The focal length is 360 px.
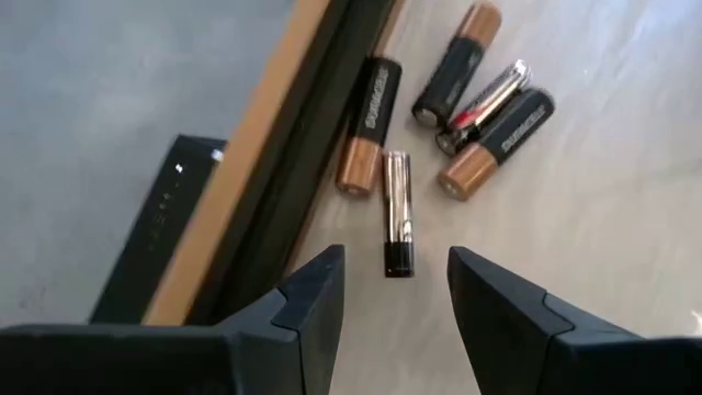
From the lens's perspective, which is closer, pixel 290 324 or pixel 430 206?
pixel 290 324

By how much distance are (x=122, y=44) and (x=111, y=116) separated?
0.738 feet

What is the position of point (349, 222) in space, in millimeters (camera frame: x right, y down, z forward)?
(-2, 8, 128)

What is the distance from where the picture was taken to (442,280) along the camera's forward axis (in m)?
0.127

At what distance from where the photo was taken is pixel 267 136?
120 mm

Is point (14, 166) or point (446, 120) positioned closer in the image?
point (446, 120)

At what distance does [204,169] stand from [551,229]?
44.5 cm

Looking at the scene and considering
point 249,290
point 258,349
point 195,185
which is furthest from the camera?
point 195,185

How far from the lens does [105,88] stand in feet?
3.284

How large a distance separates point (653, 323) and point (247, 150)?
0.158 m

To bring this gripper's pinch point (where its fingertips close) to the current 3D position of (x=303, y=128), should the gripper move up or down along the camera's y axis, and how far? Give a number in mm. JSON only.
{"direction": "up", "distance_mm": 44}

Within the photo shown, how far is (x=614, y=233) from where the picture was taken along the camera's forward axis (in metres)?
0.133

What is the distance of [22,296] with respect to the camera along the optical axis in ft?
2.958

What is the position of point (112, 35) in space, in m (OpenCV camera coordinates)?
(-0.709, -0.486, 1.030)

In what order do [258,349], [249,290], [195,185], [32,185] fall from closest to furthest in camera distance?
[258,349], [249,290], [195,185], [32,185]

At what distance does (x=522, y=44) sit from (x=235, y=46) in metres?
1.056

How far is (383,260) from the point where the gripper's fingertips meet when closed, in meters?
0.016

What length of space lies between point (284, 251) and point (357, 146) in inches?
1.70

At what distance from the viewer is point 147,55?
1023mm

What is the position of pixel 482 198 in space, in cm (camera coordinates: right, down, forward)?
(4.8, -0.1, 13.3)

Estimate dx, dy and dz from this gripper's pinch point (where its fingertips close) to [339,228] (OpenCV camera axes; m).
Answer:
(-0.015, -0.009, 0.018)

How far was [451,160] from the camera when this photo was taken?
0.434 ft

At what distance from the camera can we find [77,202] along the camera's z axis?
94.4 cm

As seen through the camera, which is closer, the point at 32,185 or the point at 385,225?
the point at 385,225

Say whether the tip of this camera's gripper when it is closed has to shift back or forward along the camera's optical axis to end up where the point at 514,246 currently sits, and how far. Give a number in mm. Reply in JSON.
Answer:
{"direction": "forward", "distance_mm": 21}

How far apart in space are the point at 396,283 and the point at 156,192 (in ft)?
1.508

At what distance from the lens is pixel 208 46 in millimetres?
1033
